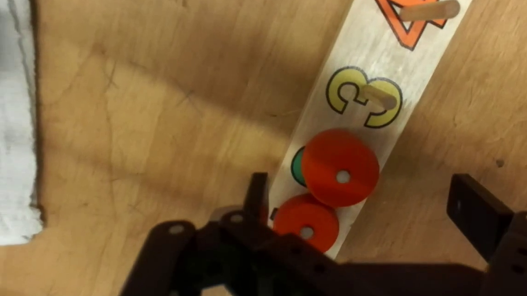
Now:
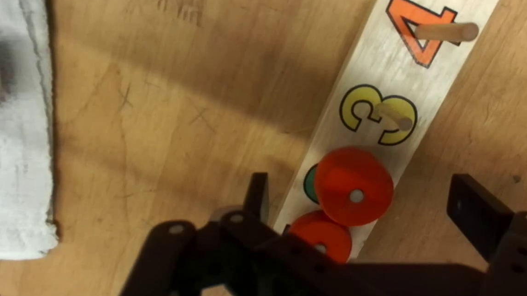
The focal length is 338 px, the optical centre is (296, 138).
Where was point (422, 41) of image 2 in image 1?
[406, 23]
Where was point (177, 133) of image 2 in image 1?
[163, 115]
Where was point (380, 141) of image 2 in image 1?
[366, 124]
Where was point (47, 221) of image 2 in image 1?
[31, 205]
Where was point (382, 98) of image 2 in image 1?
[368, 80]
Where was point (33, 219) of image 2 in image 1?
[17, 202]
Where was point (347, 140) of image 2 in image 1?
[334, 122]
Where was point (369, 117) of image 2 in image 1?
[355, 99]
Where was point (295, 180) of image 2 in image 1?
[282, 163]
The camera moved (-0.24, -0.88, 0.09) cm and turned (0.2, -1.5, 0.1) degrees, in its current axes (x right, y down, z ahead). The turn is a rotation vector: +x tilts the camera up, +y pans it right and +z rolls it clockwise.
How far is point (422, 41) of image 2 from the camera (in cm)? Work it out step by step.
Match in image 1: (406, 23)
Lens distortion: small
Corrected for the turn = (406, 23) rotated by (-0.2, 1.5, -0.1) degrees = (416, 23)
Shift in y = 23 - 41 = -18 px
Pixels from centre = 23 - 138 = -115 px
Depth = (focal length · move down - pixels from centre · move ahead) / shift = (338 · (-0.88) - (-115) · 0.09) / (-18) = (-297.44 - (-10.35)) / (-18) = -287.09 / (-18) = 15.9 cm
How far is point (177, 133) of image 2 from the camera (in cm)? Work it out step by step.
Match in image 1: (163, 115)
Lens distortion: small
Corrected for the turn = (163, 115) rotated by (-0.2, 1.5, -0.1) degrees = (173, 117)
Shift in y = 117 - 133 = -16 px
Pixels from centre = 117 - 138 = -21 px
Depth = (focal length · move down - pixels from centre · move ahead) / shift = (338 · (-0.88) - (-21) · 0.09) / (-16) = (-297.44 - (-1.89)) / (-16) = -295.55 / (-16) = 18.5 cm
